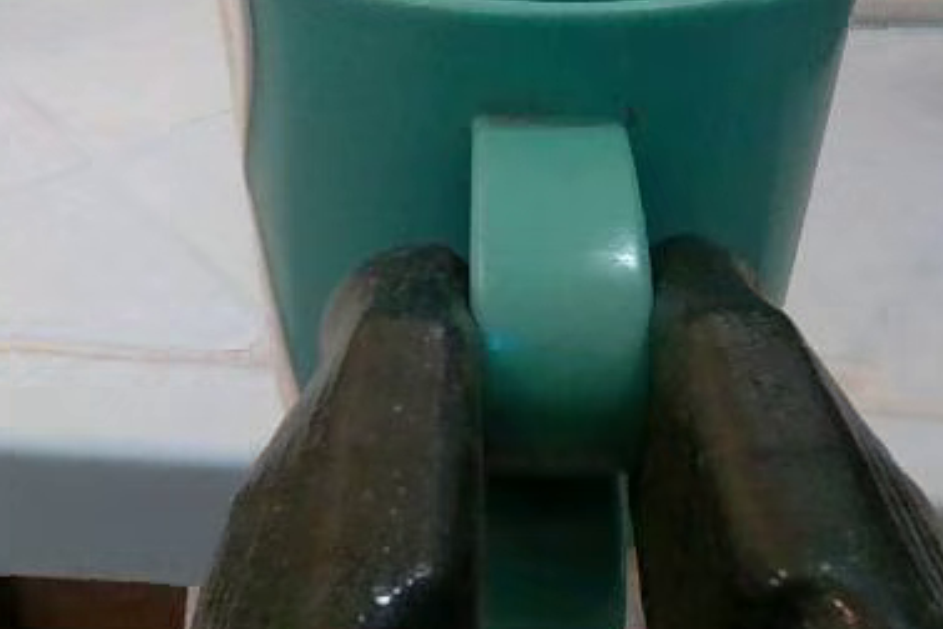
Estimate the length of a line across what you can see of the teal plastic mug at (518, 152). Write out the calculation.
Real span ≈ 6.7 cm
Edges: (244, 120), (809, 186)
Apparent span = √((809 − 244)² + (186 − 120)²) = 569 px
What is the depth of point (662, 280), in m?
0.087
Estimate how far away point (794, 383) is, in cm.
7.0
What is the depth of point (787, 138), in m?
0.110
